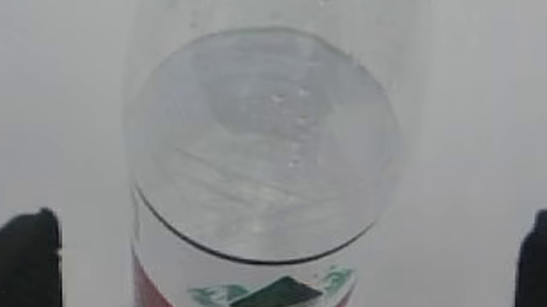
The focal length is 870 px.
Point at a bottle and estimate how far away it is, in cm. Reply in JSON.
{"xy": [272, 77], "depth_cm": 16.2}
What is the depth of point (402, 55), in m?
0.394
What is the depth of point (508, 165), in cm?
36.4
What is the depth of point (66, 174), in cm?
33.9
